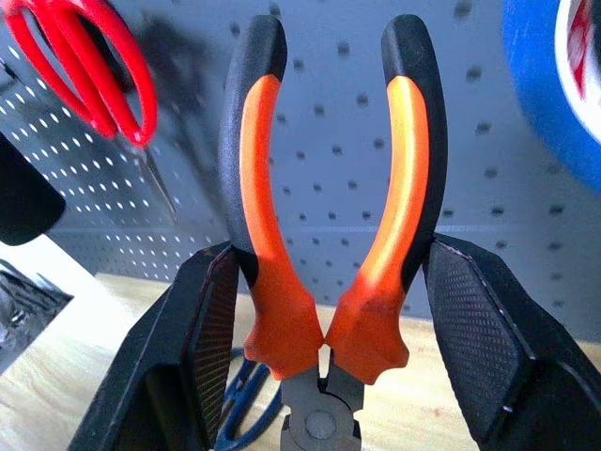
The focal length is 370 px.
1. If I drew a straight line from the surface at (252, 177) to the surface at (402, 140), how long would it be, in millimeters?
37 millimeters
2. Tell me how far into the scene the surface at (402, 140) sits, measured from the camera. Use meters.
0.09 meters
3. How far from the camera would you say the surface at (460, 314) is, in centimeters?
8 centimeters
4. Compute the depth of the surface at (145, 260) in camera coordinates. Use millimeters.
459 millimeters
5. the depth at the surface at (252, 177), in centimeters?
9 centimeters
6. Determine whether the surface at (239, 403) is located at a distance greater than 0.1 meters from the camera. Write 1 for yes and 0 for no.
1
